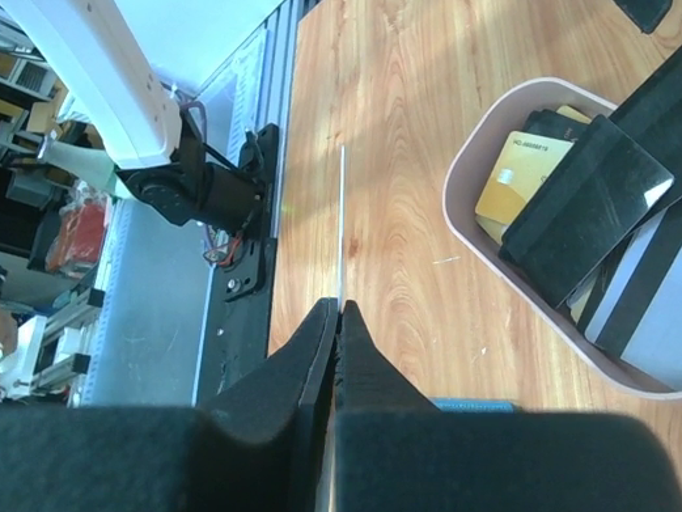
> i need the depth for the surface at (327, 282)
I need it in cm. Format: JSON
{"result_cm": 47.8}
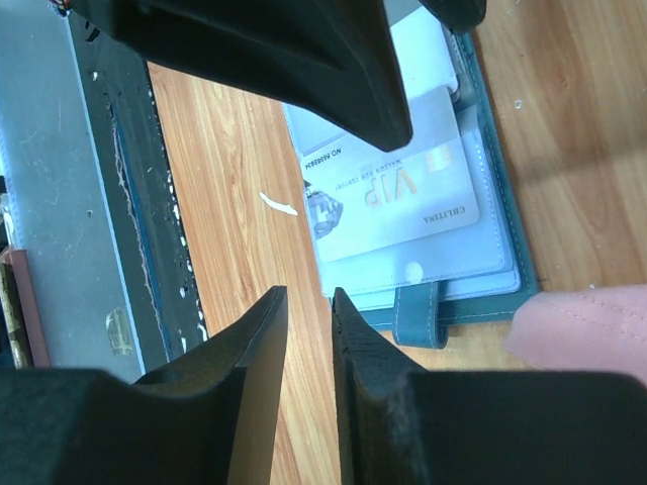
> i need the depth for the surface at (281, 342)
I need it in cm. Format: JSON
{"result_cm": 13.0}
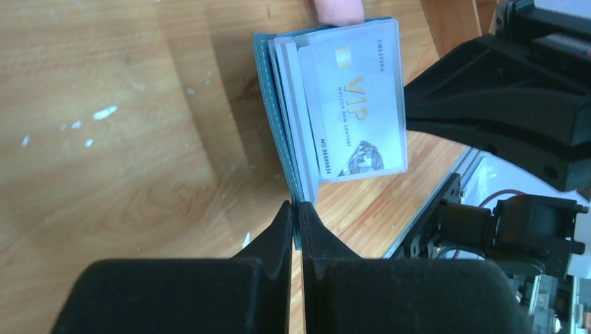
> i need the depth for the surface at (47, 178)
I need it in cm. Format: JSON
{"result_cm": 10.7}
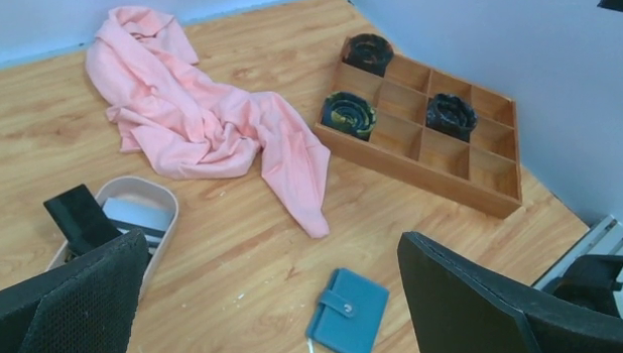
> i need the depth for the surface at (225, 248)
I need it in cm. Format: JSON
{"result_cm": 56.8}
